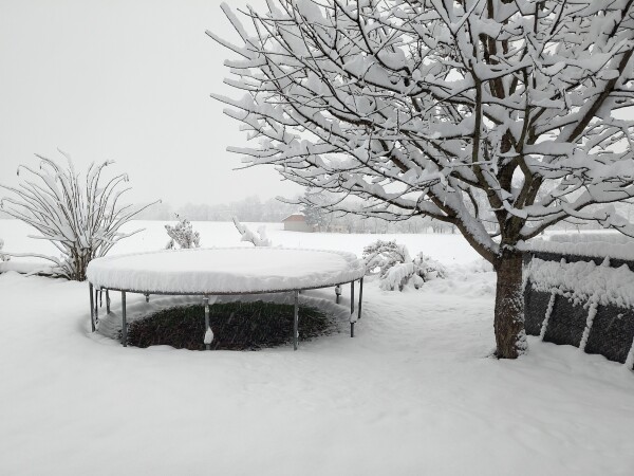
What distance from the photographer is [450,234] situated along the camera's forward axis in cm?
3722

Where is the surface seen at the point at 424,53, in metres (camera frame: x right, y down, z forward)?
(0.98, -1.68, 3.67)

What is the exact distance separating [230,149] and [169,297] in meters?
4.86

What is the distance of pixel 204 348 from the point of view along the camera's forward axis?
5258 mm

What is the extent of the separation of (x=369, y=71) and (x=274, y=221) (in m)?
65.6

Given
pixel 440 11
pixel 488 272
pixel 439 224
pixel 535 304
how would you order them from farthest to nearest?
pixel 439 224
pixel 488 272
pixel 535 304
pixel 440 11

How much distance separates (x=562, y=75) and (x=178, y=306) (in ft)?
22.3

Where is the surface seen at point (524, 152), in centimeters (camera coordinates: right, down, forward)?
(183, -75, 354)

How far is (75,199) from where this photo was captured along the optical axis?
29.2 ft

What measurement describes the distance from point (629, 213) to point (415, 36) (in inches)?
1985

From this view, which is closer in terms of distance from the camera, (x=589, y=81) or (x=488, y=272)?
(x=589, y=81)

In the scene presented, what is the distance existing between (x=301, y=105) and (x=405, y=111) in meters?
1.27

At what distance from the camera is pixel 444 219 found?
4.57 meters

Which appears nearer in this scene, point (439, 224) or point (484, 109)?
point (484, 109)

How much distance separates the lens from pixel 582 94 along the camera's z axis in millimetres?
3500

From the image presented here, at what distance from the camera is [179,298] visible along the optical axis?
802 centimetres

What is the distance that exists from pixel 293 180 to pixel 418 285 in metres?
6.09

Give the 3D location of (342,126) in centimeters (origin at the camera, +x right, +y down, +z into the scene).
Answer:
(33, -143, 516)

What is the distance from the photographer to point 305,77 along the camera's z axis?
4102 mm

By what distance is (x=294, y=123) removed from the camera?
3805 mm

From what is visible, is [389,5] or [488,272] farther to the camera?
[488,272]

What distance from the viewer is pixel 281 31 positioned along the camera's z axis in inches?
135

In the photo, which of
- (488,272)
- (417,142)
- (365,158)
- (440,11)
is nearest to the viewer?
(440,11)
